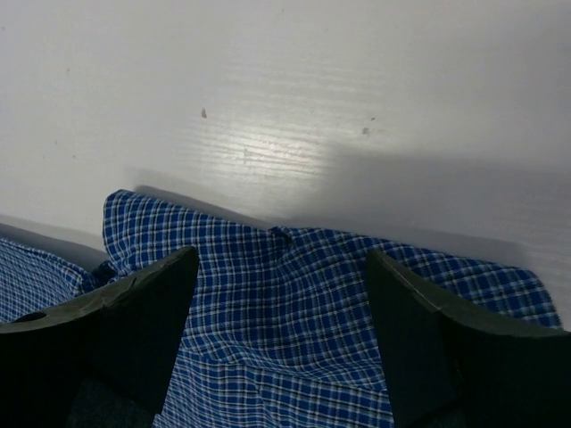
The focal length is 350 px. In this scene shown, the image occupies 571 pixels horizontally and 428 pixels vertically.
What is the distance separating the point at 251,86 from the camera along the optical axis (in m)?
0.162

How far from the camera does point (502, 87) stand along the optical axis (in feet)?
0.426

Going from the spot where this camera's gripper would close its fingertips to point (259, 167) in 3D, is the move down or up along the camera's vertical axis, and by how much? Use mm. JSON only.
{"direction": "up", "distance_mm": 40}

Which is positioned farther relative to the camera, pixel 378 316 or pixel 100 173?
pixel 100 173

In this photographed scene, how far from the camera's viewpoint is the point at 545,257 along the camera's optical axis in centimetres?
13.8

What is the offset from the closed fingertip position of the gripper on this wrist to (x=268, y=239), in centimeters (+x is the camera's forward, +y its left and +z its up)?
(2.1, 0.6, 0.5)

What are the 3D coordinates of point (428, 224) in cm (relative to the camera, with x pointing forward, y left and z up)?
(14.9, -5.8, -0.5)

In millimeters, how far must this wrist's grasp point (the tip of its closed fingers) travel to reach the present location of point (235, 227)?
34

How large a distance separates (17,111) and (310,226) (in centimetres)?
19.7

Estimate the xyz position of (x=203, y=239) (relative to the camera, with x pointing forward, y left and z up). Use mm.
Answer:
(173, 44, -14)

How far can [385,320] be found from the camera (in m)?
0.113

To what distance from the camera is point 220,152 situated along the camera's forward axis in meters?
0.174

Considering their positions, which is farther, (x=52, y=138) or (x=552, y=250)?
(x=52, y=138)

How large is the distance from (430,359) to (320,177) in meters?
0.098

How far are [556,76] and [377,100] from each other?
0.206 ft

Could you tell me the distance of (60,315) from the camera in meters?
0.076

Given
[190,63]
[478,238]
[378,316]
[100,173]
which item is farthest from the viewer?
[100,173]

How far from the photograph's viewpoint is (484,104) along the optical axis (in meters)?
0.133

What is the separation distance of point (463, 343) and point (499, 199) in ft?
0.320

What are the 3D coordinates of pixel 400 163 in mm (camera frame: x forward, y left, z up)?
(148, -45, 20)

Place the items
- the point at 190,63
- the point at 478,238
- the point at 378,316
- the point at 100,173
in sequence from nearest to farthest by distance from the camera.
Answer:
the point at 378,316 < the point at 478,238 < the point at 190,63 < the point at 100,173

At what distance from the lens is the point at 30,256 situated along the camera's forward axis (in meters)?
0.227

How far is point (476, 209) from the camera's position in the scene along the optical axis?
0.142 metres

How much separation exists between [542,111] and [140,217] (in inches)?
7.24

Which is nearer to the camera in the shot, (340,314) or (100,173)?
(340,314)

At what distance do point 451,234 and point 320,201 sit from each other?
0.190ft

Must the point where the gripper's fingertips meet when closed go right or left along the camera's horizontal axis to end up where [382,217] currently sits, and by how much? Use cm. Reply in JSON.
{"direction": "right", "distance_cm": 4.5}
